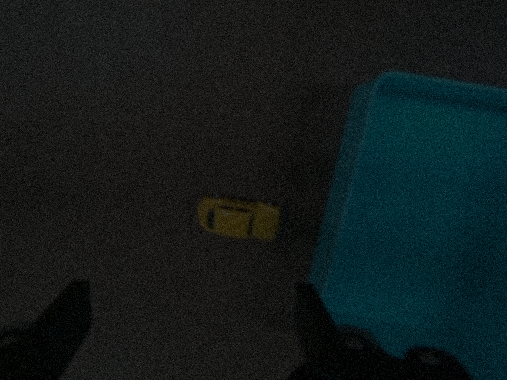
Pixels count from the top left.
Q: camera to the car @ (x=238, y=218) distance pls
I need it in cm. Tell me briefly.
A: About 42.3 cm from the camera.
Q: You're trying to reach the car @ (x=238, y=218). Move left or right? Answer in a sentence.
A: For the car @ (x=238, y=218), it's right.
